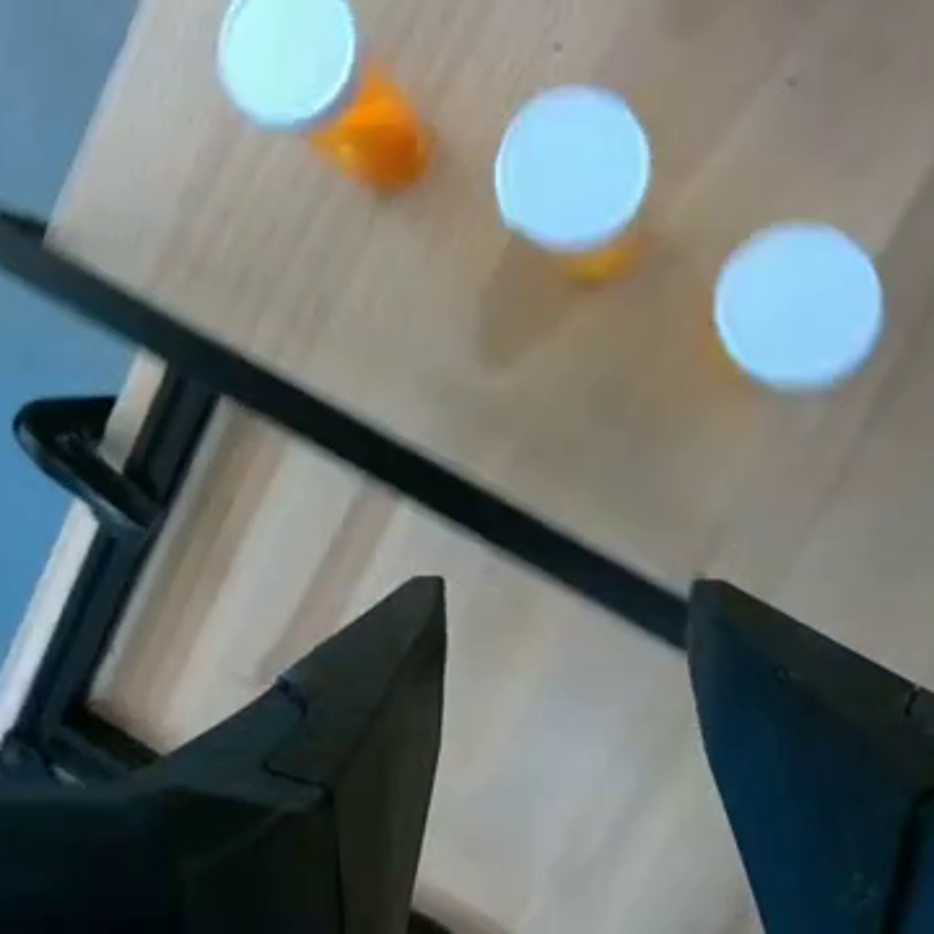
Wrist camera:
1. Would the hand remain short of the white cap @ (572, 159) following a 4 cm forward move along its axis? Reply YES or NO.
YES.
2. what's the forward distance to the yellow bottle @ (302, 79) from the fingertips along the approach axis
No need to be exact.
~7 cm.
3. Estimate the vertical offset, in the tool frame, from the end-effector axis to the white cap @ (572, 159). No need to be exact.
Up 6 cm.
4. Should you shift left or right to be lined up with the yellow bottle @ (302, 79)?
Left.
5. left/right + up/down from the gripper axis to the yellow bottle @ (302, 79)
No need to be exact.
Left 5 cm and up 7 cm.
